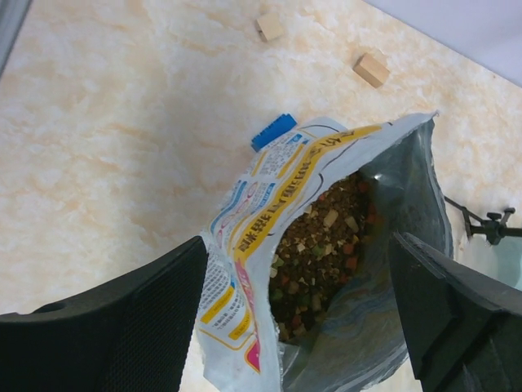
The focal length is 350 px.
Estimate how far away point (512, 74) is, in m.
0.654
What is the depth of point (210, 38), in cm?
48.9
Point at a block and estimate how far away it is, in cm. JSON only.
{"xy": [369, 69], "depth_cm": 54.4}
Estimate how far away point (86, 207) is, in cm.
43.4
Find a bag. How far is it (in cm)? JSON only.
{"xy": [347, 355], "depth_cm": 25.8}
